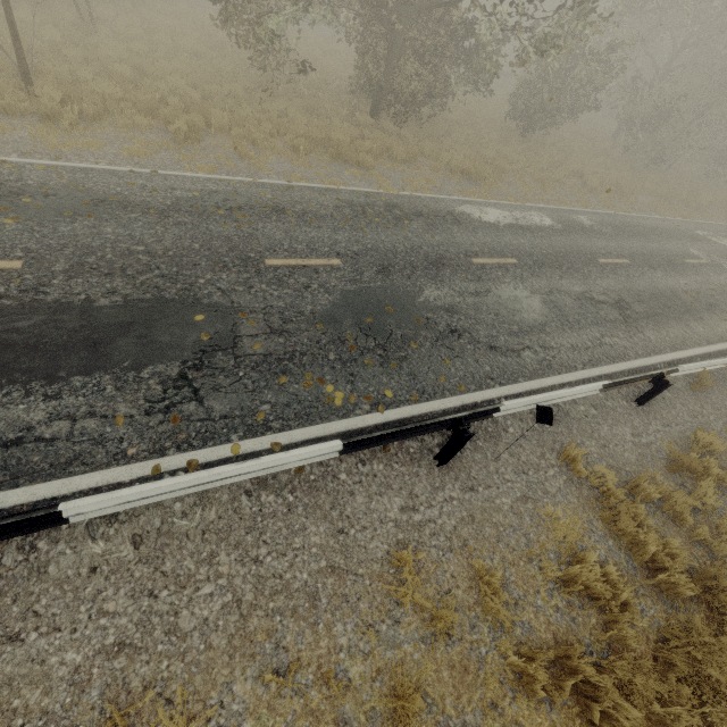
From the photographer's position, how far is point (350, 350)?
237 inches

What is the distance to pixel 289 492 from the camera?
4461 mm

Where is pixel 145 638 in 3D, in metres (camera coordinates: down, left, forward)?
(2.50, 1.98, 3.30)

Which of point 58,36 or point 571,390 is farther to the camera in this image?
point 58,36

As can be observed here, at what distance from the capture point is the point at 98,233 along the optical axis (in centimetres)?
623

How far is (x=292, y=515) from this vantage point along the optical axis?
4.32 metres

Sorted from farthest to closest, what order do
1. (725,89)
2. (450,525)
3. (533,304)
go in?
(725,89) > (533,304) > (450,525)

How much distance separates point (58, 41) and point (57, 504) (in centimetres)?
1618

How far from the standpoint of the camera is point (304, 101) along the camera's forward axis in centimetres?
1377

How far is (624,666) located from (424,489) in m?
2.80

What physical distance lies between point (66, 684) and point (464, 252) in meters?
9.66

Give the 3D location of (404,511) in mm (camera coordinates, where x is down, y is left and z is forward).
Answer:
(1916, -536, 4699)

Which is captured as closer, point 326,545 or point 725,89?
point 326,545

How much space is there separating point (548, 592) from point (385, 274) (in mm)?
5958

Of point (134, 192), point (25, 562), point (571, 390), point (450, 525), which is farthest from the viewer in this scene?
point (134, 192)

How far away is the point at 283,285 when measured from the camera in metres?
6.58

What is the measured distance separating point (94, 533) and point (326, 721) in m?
2.85

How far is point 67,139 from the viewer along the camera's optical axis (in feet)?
27.5

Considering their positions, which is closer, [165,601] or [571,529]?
[165,601]

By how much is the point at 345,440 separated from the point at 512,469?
300 cm

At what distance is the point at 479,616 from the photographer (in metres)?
4.13

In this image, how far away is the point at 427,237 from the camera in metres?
9.25

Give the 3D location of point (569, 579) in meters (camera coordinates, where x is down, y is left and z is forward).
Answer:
(2.74, -2.61, 4.60)
